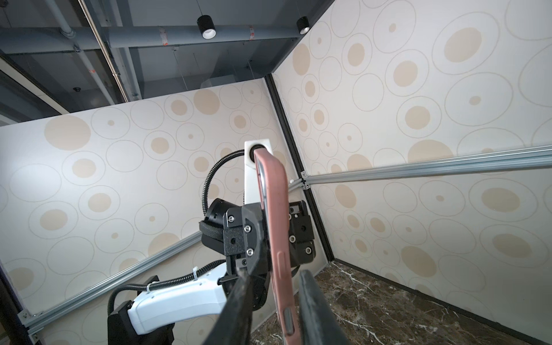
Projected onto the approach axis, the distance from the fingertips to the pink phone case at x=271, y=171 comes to 1.3 inches.
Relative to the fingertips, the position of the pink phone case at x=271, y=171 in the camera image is higher.
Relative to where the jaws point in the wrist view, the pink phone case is 1.6 inches up.
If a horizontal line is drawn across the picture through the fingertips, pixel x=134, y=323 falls below it.
